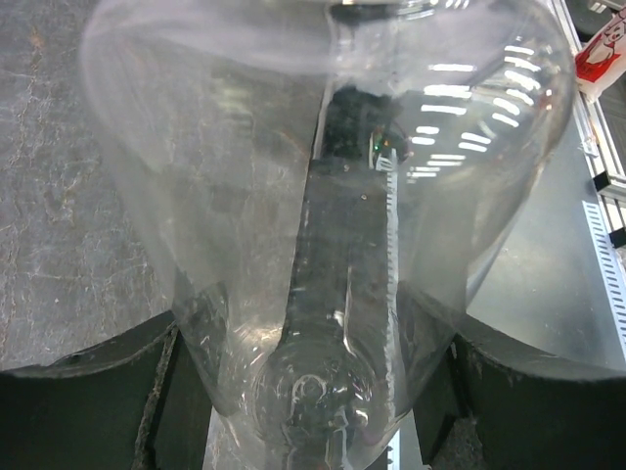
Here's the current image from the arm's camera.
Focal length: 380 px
(1) Looking from the camera, how much further away is pixel 536,325 than pixel 186,406? A rough figure will do.
Solution: 407 millimeters
(2) Looking from the camera, how much further away is pixel 145,298 than pixel 510,381? A rough figure will do.
Solution: 321 millimeters
(3) Looking from the camera, how much further away is pixel 539,205 than pixel 18,259? A rough figure will do.
Solution: 246 millimeters
(4) Depth to pixel 136,297, please. A rough figure will do.
Solution: 380 millimeters
